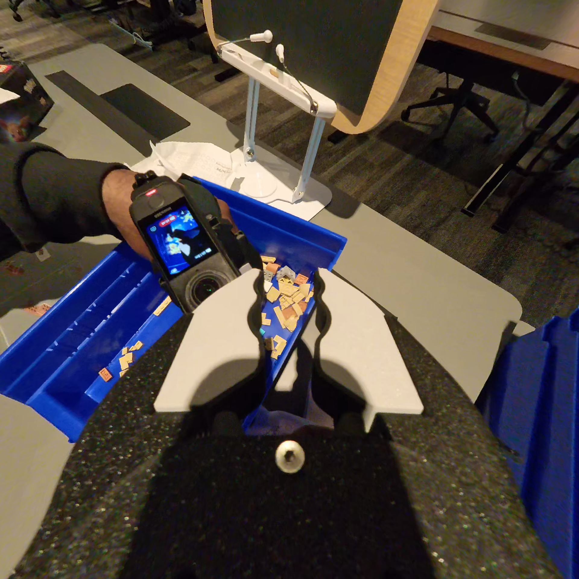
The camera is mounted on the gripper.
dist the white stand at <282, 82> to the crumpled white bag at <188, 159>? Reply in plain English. Looks like 19.8 centimeters.
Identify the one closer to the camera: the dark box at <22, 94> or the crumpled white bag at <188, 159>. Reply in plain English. The crumpled white bag is closer to the camera.
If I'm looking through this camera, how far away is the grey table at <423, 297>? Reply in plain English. That's 34.3 centimeters.
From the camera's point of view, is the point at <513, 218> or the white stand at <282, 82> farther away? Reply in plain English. The point at <513, 218>, by depth.
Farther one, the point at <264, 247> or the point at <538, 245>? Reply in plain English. My answer is the point at <538, 245>.
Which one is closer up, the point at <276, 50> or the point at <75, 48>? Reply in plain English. Should be the point at <276, 50>.
